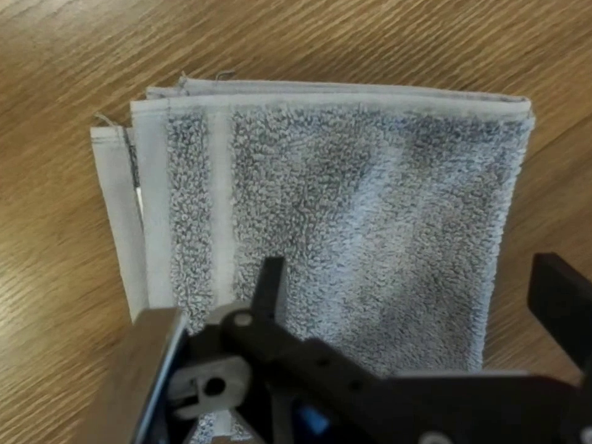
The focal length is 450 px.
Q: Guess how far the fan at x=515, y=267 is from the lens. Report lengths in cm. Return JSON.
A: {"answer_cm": null}
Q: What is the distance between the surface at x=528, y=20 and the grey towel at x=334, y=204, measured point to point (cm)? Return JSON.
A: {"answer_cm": 12.3}
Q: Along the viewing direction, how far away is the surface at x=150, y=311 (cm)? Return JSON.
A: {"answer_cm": 11.6}
